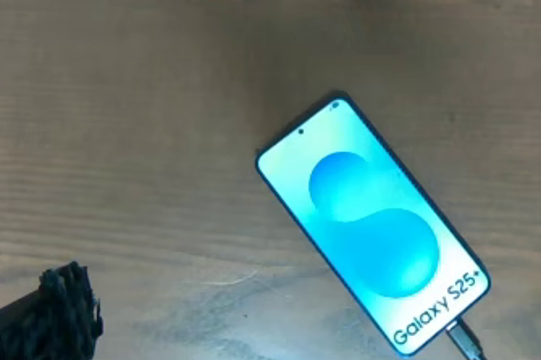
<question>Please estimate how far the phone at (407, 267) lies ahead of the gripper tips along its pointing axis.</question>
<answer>18.6 cm</answer>
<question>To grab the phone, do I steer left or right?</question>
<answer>Right</answer>
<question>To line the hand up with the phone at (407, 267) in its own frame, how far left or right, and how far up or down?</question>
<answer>Right by 4.2 cm / down by 14.9 cm</answer>
